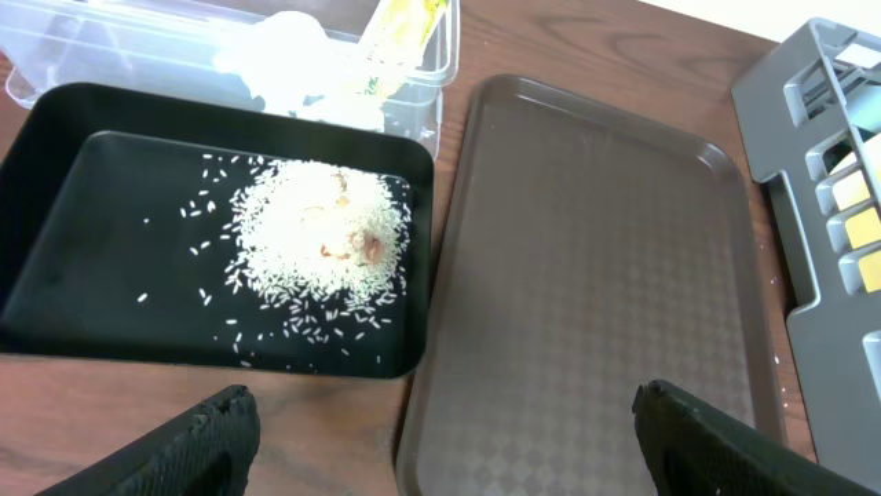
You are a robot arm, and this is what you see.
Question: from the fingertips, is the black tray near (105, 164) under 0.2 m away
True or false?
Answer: False.

